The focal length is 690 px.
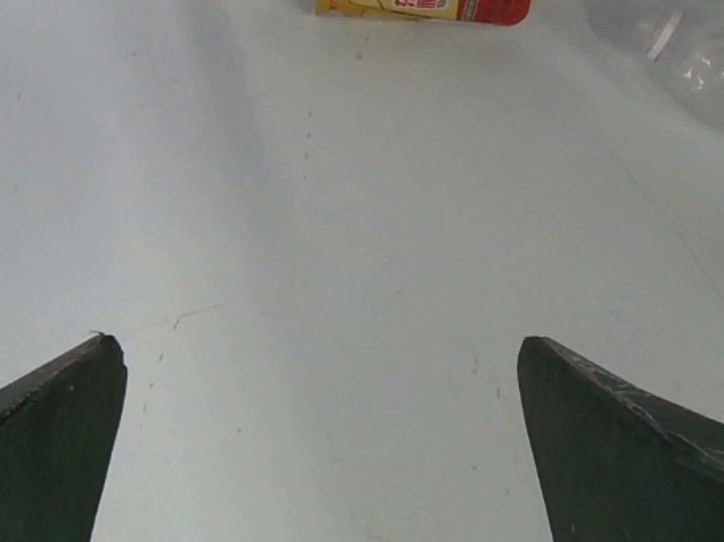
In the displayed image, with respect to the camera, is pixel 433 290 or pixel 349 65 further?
pixel 349 65

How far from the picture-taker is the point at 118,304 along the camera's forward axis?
363 mm

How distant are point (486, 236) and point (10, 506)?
0.33 meters

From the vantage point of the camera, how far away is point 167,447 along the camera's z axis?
0.34m

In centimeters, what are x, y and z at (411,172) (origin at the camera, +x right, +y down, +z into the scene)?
(2.9, -6.0, 41.7)

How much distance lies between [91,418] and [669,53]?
467 mm

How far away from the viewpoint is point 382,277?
1.270 ft

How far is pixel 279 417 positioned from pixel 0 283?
168 millimetres

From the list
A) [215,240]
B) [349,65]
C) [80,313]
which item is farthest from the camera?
[349,65]

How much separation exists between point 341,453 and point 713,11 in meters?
0.41

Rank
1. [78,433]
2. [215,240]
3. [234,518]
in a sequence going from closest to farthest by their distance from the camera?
[78,433], [234,518], [215,240]

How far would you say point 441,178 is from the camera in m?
0.42

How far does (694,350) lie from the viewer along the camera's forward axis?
391mm

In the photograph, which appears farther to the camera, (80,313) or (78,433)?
(80,313)

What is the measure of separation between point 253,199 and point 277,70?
3.78 inches

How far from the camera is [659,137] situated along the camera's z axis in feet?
1.48

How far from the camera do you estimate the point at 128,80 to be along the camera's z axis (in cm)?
42.2

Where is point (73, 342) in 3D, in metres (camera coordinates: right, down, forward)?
(-0.152, 0.038, 0.352)

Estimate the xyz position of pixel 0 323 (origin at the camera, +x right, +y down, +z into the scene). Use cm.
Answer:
(-19.2, 2.8, 35.1)

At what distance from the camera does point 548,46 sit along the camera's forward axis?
47.0 centimetres

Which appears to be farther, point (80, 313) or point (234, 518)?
point (80, 313)

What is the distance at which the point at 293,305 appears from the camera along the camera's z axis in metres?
0.37

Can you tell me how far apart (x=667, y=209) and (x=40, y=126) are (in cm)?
38.5
